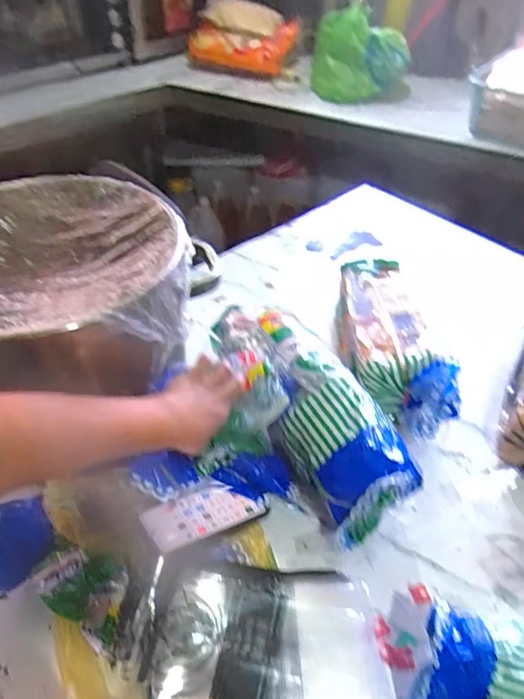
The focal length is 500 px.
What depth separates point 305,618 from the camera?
0.53m

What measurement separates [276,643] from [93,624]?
0.21 m

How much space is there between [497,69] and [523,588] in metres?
1.66

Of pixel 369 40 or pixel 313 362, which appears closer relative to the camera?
pixel 313 362

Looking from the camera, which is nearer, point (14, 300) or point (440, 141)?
point (14, 300)

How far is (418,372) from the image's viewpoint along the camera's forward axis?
0.72 m

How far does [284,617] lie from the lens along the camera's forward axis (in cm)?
52.2

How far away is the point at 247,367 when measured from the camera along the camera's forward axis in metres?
0.68

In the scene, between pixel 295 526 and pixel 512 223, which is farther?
pixel 512 223

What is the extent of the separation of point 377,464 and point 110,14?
224.4 cm

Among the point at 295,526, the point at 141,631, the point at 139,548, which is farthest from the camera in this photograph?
the point at 295,526

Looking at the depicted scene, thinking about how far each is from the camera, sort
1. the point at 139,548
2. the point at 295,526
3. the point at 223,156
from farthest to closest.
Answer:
1. the point at 223,156
2. the point at 295,526
3. the point at 139,548

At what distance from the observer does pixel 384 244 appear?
1238 mm

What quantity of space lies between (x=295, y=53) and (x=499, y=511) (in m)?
2.07

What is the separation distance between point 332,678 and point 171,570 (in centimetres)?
21.3

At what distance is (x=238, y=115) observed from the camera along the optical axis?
2.01 metres

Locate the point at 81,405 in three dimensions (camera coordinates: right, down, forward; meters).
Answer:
(-0.164, 0.057, 0.442)

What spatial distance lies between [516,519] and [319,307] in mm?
732

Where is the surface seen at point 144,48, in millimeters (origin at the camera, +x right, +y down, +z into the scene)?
(-486, -1154, 2281)

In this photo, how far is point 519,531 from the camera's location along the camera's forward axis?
0.66 m

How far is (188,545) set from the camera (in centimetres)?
55.6

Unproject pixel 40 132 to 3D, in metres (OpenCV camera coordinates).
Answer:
(-0.735, -0.671, 1.778)

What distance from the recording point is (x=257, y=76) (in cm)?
231.5
